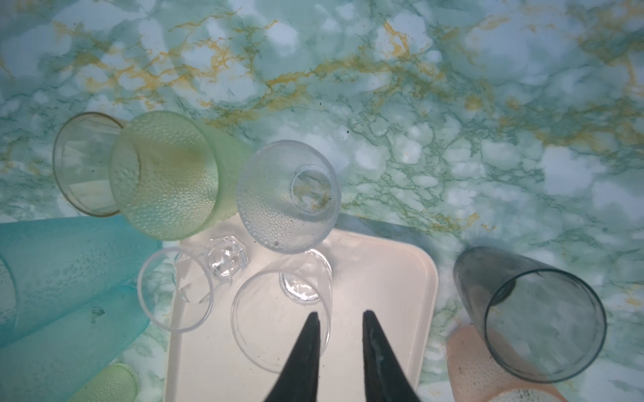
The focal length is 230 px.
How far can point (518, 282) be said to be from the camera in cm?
21.8

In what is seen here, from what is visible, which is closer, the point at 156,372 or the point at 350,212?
the point at 350,212

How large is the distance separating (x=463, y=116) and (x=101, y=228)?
346 millimetres

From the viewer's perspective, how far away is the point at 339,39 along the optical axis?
0.218 metres

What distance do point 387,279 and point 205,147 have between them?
7.61 inches

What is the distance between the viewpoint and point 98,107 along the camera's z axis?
0.820ft

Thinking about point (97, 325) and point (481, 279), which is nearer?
point (481, 279)

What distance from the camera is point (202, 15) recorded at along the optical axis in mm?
229

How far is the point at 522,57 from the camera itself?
20.3 cm

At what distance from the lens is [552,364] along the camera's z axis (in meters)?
0.163

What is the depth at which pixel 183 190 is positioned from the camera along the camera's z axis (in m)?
0.142

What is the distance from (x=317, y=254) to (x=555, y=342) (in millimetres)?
202

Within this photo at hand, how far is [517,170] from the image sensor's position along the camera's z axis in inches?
8.35

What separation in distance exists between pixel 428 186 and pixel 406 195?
0.91 inches

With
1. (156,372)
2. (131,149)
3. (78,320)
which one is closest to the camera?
(131,149)

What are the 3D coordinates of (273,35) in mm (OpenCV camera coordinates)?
(-65, -148, 223)

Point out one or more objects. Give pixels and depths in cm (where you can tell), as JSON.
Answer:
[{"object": "tray", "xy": [390, 278], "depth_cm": 22.9}, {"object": "clear glass", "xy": [265, 331]}, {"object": "pink tumbler", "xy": [467, 369], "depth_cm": 18.6}]

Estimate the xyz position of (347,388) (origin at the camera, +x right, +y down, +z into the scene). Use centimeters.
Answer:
(0.8, 19.8, 24.5)
